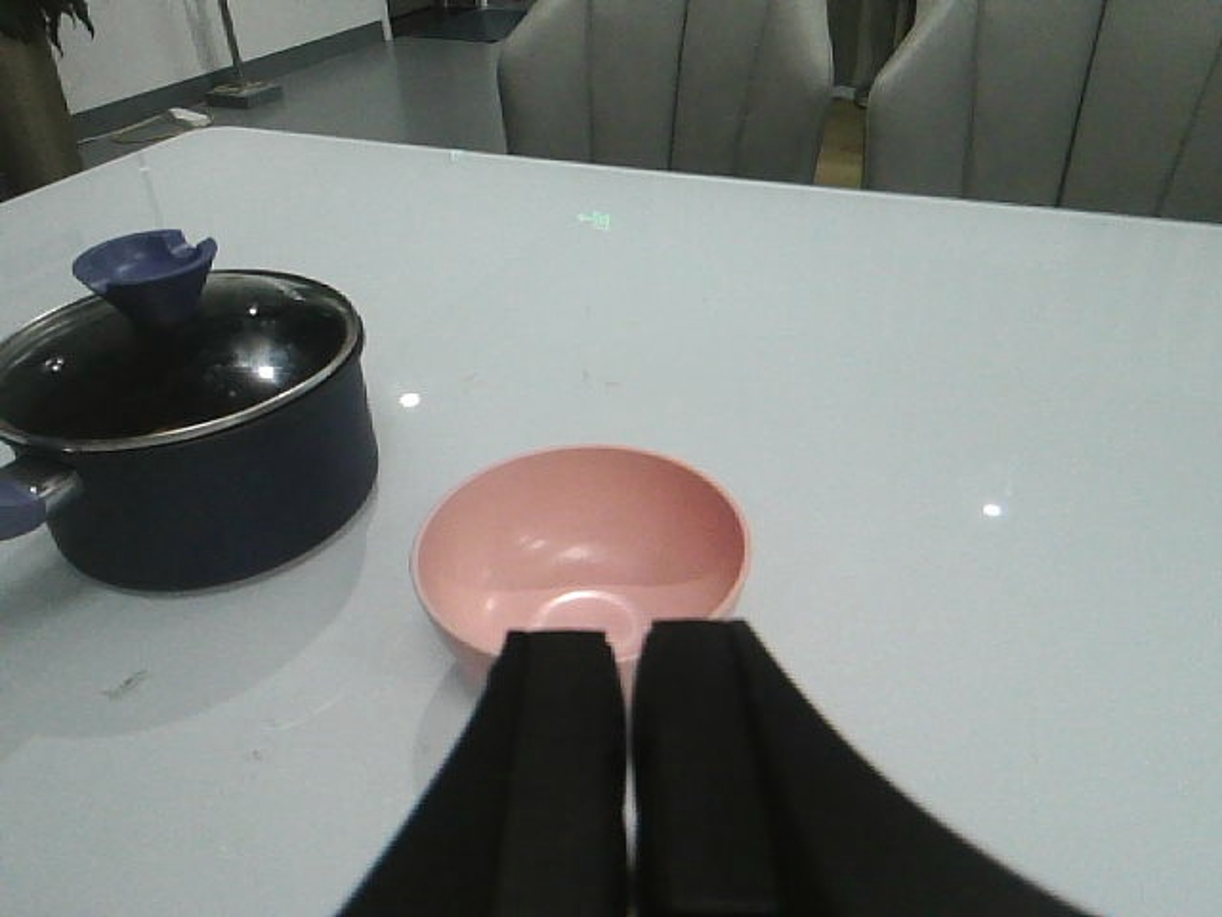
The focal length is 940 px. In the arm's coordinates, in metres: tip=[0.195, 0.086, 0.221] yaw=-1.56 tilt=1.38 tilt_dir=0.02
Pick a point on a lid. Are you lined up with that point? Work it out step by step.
Lid: pixel (96, 381)
Going straight down, the gripper lands at: (628, 694)
Gap right in the picture ≈ -0.239 m
Gap up in the picture ≈ 0.288 m
Picture right, in the arm's axes = (cos(yaw), sin(yaw)) = (cos(-1.56), sin(-1.56)) = (0.011, -1.000)
Picture up, in the arm's axes = (-sin(yaw), cos(yaw)) = (1.000, 0.011)
Move = gap right × picture right + gap up × picture up = -0.239 × (0.011, -1.000) + 0.288 × (1.000, 0.011) = (0.285, 0.242) m
New position = tip + move = (0.195, 0.086) + (0.285, 0.242) = (0.480, 0.328) m
Length of the move = √(0.285² + 0.242²) = 0.374 m
Lined up (within 0.02 m)? 0.374 ≥ 0.02, so no
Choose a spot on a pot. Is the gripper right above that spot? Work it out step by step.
Pot: pixel (188, 428)
Going straight down, the gripper lands at: (628, 694)
Gap right in the picture ≈ -0.185 m
Gap up in the picture ≈ 0.251 m
Picture right, in the arm's axes = (cos(yaw), sin(yaw)) = (cos(-1.56), sin(-1.56)) = (0.011, -1.000)
Picture up, in the arm's axes = (-sin(yaw), cos(yaw)) = (1.000, 0.011)
Move = gap right × picture right + gap up × picture up = -0.185 × (0.011, -1.000) + 0.251 × (1.000, 0.011) = (0.249, 0.188) m
New position = tip + move = (0.195, 0.086) + (0.249, 0.188) = (0.444, 0.274) m
Length of the move = √(0.249² + 0.188²) = 0.312 m
Lined up (within 0.02 m)? 0.312 ≥ 0.02, so no
